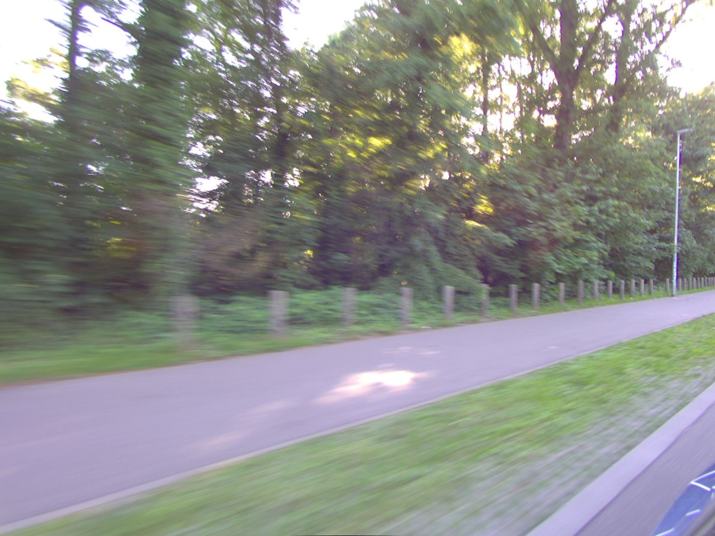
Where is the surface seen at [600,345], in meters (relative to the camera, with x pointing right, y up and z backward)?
(4.53, -1.39, -8.38)

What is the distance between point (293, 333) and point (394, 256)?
19.7 feet

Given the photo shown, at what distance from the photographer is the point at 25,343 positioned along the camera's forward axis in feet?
21.0

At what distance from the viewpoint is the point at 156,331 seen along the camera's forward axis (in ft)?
23.5

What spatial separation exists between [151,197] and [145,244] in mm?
886

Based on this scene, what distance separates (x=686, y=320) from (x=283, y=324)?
11299 millimetres

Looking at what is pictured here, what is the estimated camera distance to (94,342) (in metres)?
6.44

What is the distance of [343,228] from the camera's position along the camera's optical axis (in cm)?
1376

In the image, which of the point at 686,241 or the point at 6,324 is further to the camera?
the point at 686,241

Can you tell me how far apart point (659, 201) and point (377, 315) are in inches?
890

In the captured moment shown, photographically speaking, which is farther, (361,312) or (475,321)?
(475,321)

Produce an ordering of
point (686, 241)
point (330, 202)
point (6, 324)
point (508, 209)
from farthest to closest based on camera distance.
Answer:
point (686, 241), point (508, 209), point (330, 202), point (6, 324)

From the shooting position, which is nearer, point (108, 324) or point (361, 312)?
point (108, 324)

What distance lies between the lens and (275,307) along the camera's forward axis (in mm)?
9162

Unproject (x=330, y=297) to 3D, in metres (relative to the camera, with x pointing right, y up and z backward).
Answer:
(-0.62, -0.65, -10.27)

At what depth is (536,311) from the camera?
44.1 ft

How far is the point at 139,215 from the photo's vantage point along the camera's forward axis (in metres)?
8.24

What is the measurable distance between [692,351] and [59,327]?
11307mm

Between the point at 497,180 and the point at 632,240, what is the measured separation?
13.6 metres

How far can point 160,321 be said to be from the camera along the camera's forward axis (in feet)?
24.4

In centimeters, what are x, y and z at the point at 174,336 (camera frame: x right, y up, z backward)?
(-294, -105, -708)

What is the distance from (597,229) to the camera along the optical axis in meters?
18.5

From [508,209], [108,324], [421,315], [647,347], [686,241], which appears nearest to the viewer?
[108,324]
